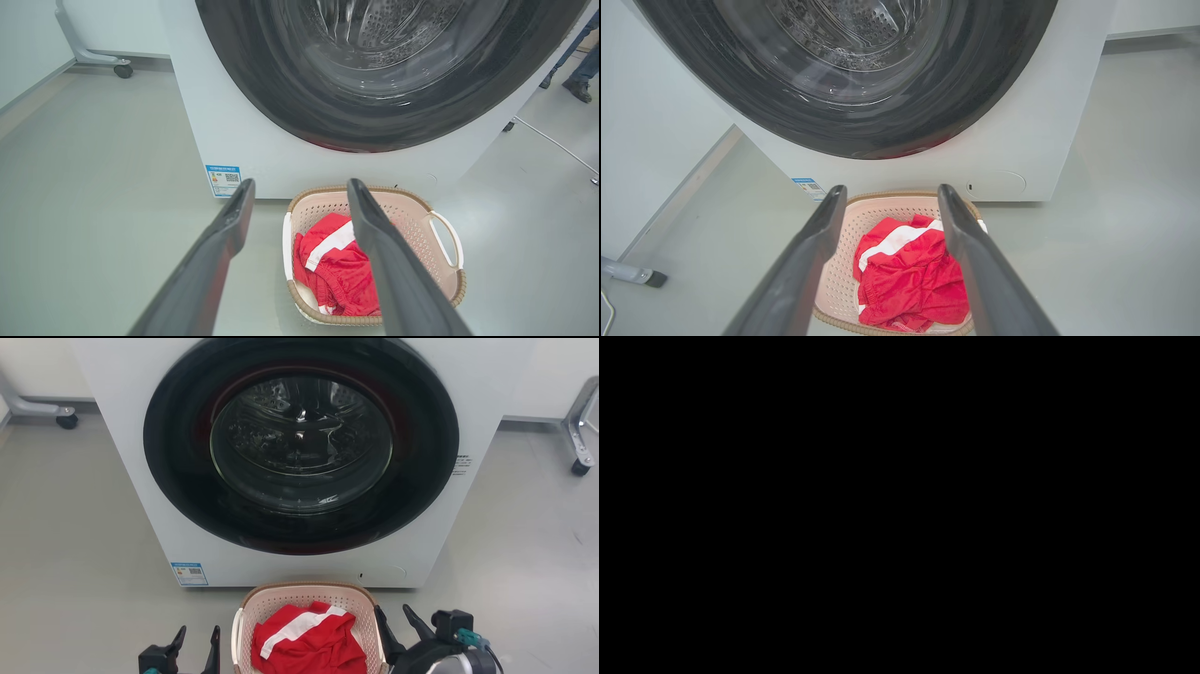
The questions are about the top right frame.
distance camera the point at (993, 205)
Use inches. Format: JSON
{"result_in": 21.4}
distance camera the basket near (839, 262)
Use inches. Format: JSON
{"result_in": 18.1}
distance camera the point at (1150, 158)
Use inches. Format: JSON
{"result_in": 19.4}
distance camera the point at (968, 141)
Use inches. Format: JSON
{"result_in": 15.2}
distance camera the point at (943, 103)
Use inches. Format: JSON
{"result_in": 12.9}
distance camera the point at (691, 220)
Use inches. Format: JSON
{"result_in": 33.8}
